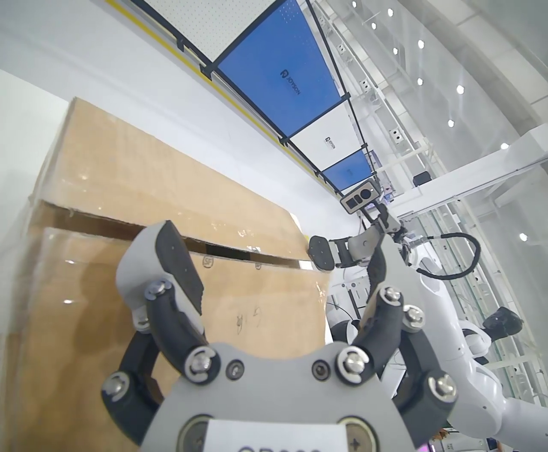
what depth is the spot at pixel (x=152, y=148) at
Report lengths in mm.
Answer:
about 180 mm
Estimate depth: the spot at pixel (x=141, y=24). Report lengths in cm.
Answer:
about 143.3 cm
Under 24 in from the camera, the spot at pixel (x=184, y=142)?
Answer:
nope
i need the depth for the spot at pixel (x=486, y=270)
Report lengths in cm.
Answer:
about 645.3 cm
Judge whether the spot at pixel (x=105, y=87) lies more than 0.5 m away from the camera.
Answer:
yep
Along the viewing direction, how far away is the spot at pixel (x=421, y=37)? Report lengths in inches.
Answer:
about 245.5 in
